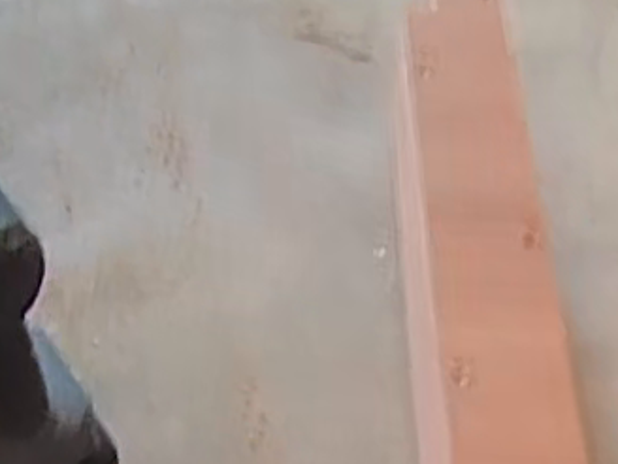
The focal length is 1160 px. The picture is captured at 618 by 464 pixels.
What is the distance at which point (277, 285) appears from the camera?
0.677m

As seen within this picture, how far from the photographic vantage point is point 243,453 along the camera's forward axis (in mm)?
603

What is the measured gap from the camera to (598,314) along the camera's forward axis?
0.674m

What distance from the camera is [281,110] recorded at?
2.570 ft

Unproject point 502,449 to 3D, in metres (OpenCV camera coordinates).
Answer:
(0.085, 0.096, 0.512)

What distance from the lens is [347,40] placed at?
827 mm

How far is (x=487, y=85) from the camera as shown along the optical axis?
27.08 inches

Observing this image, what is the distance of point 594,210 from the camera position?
706 mm

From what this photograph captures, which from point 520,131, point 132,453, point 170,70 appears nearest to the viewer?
point 132,453

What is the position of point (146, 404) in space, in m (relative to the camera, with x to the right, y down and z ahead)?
(-0.088, 0.093, 0.620)

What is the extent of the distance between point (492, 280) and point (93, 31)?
0.379 m

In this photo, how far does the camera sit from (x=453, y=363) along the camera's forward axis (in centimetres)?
53.7

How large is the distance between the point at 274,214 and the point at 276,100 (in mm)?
103

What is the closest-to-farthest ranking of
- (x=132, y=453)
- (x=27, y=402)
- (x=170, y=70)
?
(x=27, y=402), (x=132, y=453), (x=170, y=70)

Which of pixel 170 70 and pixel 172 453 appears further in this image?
pixel 170 70

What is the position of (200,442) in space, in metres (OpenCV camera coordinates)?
(-0.057, 0.111, 0.610)

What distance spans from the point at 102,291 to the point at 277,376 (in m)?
0.116

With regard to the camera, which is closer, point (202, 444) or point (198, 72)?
point (202, 444)

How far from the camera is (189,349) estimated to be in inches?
25.31

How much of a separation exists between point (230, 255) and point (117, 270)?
0.068 m

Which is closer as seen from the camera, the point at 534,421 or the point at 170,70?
the point at 534,421

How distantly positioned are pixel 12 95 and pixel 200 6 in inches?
5.83

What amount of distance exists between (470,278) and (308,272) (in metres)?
0.139
